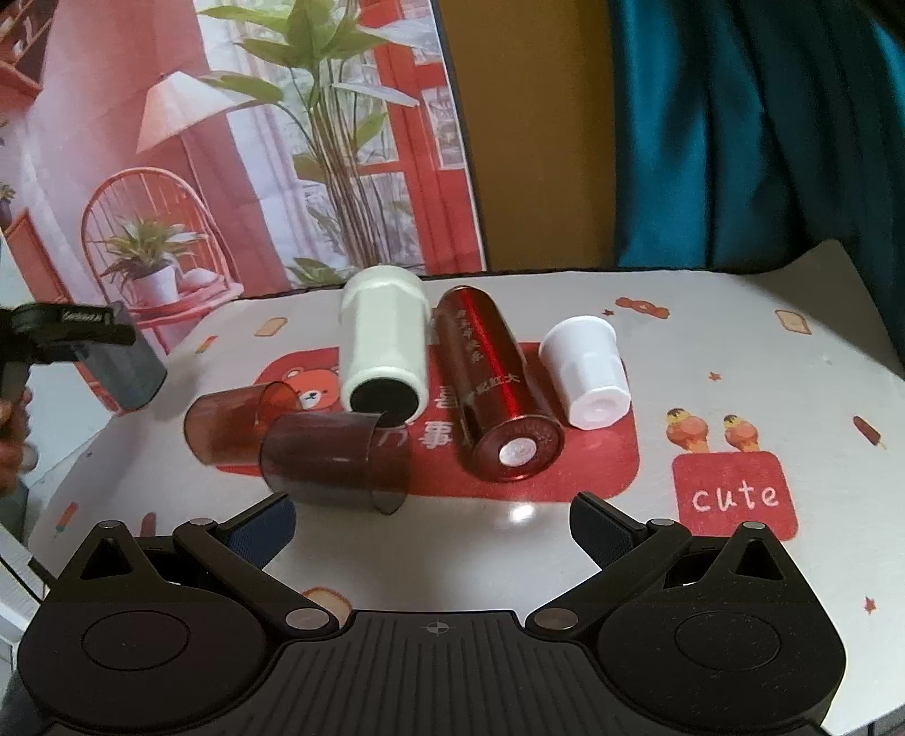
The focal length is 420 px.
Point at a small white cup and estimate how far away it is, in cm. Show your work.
Location: (580, 354)
Edge pixels: (570, 318), (598, 428)
Size in pixels = √((598 − 570)² + (428 − 318)²) = 114 px
Actual size ≈ 8.5 cm
Depth = focal length × actual size / size in pixels = 420 × 8.5 / 114 = 31.3 cm
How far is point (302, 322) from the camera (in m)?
0.532
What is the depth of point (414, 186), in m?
0.661
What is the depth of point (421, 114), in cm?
57.8
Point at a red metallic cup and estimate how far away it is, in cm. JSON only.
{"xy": [513, 435], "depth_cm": 26.0}
